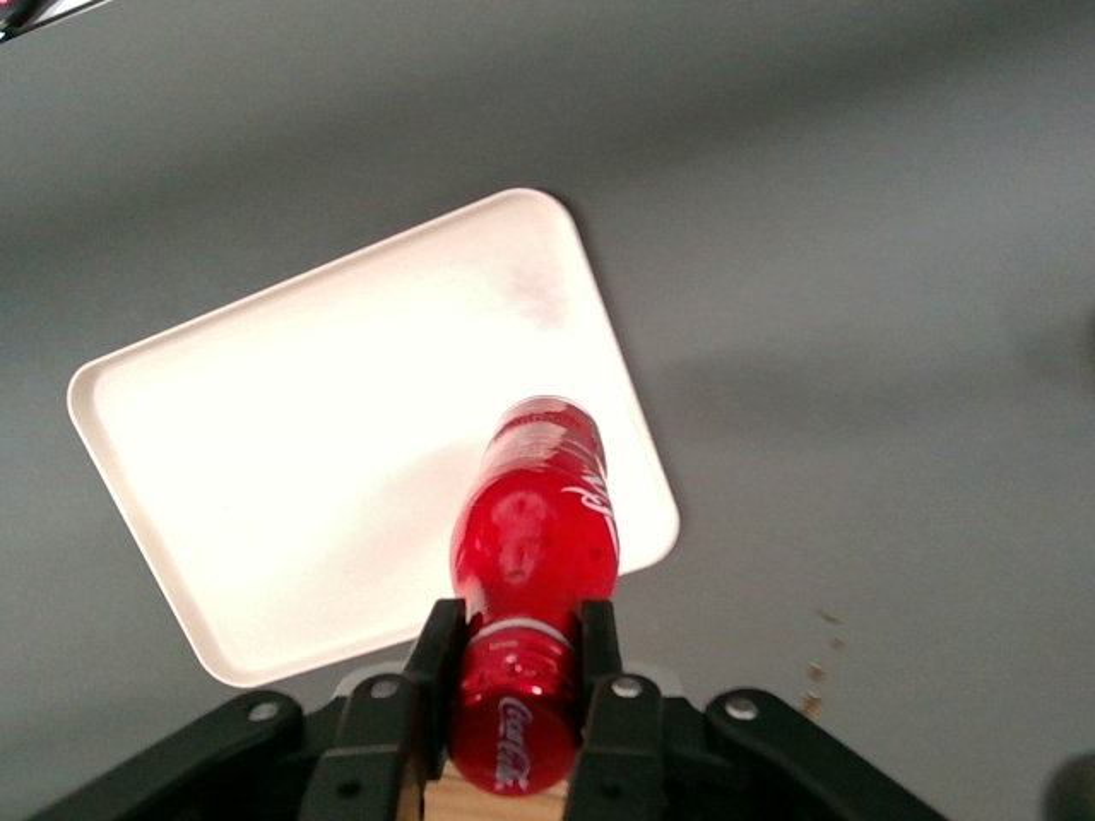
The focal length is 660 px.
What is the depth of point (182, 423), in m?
0.462
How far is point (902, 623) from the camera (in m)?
0.465
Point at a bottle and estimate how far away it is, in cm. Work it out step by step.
Pixel: (534, 534)
Edge pixels: (459, 595), (609, 596)
Size in pixels = √((609 − 459)² + (596 − 595)²) = 150 px
True size ≈ 3.9 cm
Depth = focal length × true size / size in pixels = 660 × 3.9 / 150 = 17.2 cm
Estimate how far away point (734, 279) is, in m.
0.420
